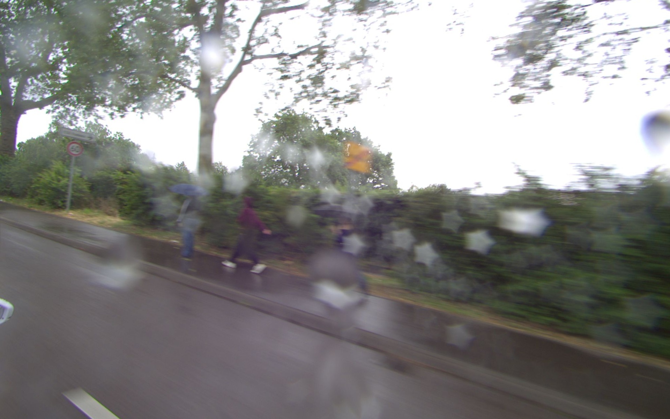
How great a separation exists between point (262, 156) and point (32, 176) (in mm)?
34656

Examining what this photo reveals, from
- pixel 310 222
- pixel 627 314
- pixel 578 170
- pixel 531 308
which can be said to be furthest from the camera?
pixel 310 222

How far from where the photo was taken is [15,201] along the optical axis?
659 inches

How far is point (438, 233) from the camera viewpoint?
269 inches

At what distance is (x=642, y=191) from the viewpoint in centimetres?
543

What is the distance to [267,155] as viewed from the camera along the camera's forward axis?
45591 mm

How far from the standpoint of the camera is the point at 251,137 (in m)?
47.6

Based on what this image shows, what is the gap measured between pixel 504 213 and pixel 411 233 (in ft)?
5.70

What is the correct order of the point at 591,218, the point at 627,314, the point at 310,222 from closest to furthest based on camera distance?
the point at 627,314 < the point at 591,218 < the point at 310,222

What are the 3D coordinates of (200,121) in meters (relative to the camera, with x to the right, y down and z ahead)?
(-4.21, -2.91, 10.71)

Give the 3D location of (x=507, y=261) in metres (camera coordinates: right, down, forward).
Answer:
(2.84, 0.68, 5.74)

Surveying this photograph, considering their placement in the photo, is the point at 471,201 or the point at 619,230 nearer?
the point at 619,230

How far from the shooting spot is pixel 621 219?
204 inches

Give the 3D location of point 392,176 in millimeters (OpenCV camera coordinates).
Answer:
(10662, -7800, 65953)

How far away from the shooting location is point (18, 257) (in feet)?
22.0

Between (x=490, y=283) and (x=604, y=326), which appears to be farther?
(x=490, y=283)

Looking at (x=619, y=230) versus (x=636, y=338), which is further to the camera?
(x=619, y=230)

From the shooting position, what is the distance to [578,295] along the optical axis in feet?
17.5

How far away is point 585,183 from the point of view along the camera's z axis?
6.88 meters

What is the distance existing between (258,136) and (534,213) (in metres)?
46.6

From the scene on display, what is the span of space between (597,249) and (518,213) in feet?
4.15

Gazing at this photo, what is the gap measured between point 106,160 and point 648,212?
29216 millimetres

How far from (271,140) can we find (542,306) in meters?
46.9
